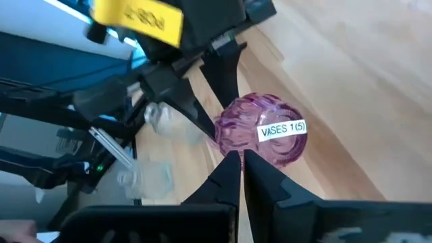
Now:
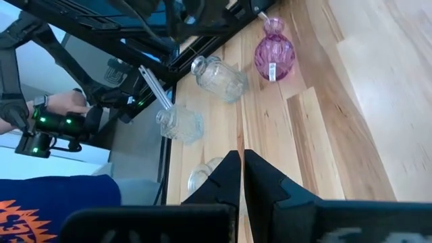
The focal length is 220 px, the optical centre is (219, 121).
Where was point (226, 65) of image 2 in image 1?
hidden
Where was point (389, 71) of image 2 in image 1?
[331, 78]
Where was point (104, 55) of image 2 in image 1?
[50, 126]
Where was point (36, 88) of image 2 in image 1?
out of view
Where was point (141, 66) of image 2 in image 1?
[91, 128]
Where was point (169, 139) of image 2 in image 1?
[138, 200]
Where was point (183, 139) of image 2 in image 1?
[154, 195]
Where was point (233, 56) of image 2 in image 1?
hidden
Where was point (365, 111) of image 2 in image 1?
[323, 118]
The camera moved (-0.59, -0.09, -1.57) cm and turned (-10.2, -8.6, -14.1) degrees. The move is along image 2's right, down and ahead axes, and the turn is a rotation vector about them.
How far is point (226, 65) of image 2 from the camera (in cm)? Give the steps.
In image 1: hidden, so can't triangulate
Depth ≈ 38.5 cm
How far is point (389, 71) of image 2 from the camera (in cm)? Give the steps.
In image 1: (331, 78)
Lens distortion: small
With the camera's turn undone = (331, 78) rotated by (10.2, 8.6, 14.1) degrees = (396, 67)
Shift in x = 396 − 389 = 7 px, too small to triangulate
Depth ≈ 24.3 cm
